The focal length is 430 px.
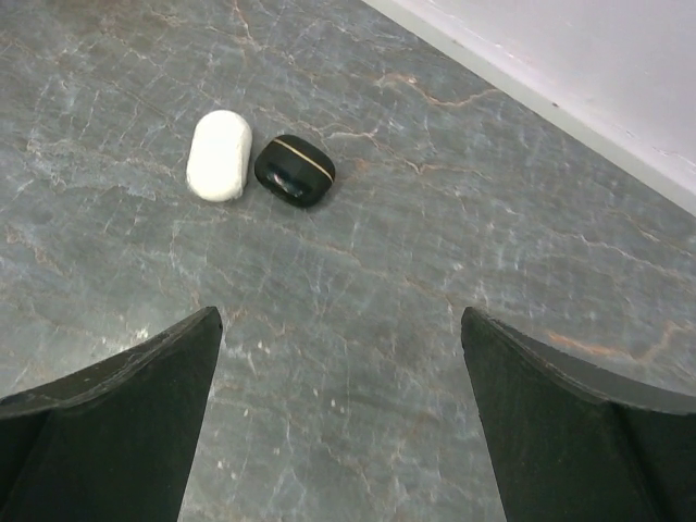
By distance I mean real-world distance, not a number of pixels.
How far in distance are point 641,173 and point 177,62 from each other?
0.40 metres

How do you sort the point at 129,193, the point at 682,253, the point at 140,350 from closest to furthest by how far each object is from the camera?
the point at 140,350, the point at 129,193, the point at 682,253

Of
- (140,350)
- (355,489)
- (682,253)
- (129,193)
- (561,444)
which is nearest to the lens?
(561,444)

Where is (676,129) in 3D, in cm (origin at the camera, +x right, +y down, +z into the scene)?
(26.9, -10.7, 34.2)

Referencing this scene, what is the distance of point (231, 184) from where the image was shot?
0.936 ft

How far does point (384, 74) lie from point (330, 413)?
26.8cm

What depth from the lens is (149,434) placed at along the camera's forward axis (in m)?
0.10

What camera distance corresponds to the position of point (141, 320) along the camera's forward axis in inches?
10.75

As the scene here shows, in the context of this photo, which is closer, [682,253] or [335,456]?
[335,456]

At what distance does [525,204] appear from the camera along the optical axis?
1.101ft

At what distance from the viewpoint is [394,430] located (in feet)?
0.91

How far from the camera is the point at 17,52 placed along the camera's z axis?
1.022ft

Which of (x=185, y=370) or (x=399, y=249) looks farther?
(x=399, y=249)

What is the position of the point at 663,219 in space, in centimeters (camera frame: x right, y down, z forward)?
(26.5, -3.6, 35.1)

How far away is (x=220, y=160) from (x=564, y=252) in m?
0.27

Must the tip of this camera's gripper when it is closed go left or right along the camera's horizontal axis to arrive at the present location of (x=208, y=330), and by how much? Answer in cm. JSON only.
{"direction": "left", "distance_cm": 4.3}

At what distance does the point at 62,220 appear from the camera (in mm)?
283

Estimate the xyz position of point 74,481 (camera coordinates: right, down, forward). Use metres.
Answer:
(-0.045, 0.037, 0.070)

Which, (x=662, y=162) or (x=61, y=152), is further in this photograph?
(x=662, y=162)

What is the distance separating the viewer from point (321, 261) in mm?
300

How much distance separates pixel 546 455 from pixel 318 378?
20.2cm

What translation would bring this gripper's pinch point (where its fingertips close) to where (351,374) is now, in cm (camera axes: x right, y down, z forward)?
(0.6, 5.4, 13.3)

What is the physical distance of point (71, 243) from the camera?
0.28 metres

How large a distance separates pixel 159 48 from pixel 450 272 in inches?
11.14

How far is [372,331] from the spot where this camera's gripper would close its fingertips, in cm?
14.6

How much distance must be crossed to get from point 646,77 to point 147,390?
1.302 feet

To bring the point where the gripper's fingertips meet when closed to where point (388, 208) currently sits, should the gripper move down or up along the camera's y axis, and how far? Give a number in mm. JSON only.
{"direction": "up", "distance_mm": 61}
